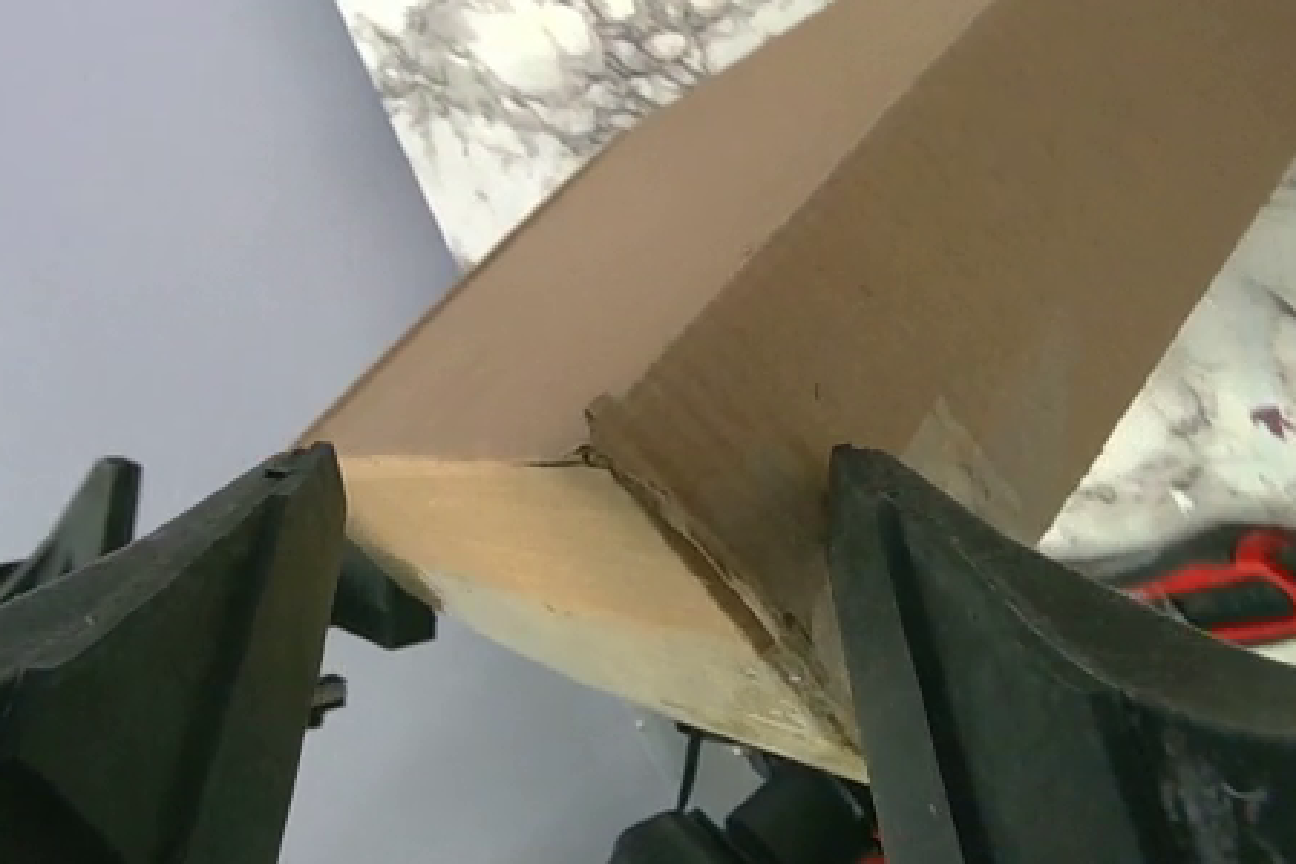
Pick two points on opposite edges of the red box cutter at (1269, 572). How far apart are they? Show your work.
Actual span ≈ 3.1 cm
Edge pixels: (1267, 526), (1274, 641)
Apparent span = √((1274 - 1267)² + (641 - 526)²) = 115 px
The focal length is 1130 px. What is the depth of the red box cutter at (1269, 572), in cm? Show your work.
Depth = focal length × actual span / apparent span = 1130 × 3.1 / 115 = 30.5 cm
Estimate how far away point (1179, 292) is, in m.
0.188
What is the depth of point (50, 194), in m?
0.653
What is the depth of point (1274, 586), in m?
0.290
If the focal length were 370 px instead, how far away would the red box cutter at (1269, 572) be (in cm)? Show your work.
Depth = focal length × actual span / apparent span = 370 × 3.1 / 115 = 10.0 cm
